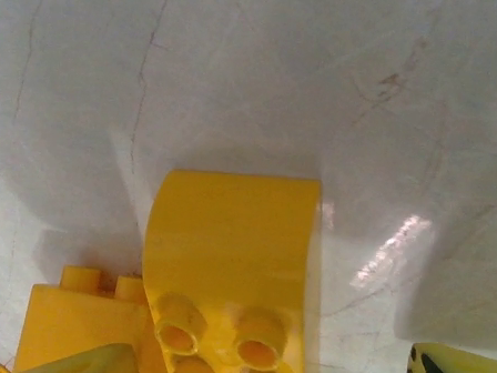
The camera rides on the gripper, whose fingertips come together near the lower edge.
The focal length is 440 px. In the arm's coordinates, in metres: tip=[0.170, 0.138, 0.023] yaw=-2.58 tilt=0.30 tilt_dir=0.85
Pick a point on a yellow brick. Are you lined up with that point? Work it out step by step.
Yellow brick: pixel (230, 289)
Spot straight below the gripper: (271, 365)
Offset right in the image ≈ -0.007 m
Offset up in the image ≈ 0.023 m
Image right, in the arm's axes = (cos(yaw), sin(yaw)) = (cos(-2.58), sin(-2.58)) = (-0.846, -0.533)
Image up, in the arm's axes = (-sin(yaw), cos(yaw)) = (0.533, -0.846)
Move = offset right × image right + offset up × image up = -0.007 × (-0.846, -0.533) + 0.023 × (0.533, -0.846) = (0.018, -0.016) m
Goal = tip + move = (0.170, 0.138) + (0.018, -0.016) = (0.188, 0.122) m
Distance to move = √(0.018² + (-0.016)²) = 0.024 m
Lined up (within 0.02 m)? 0.024 ≥ 0.02, so no
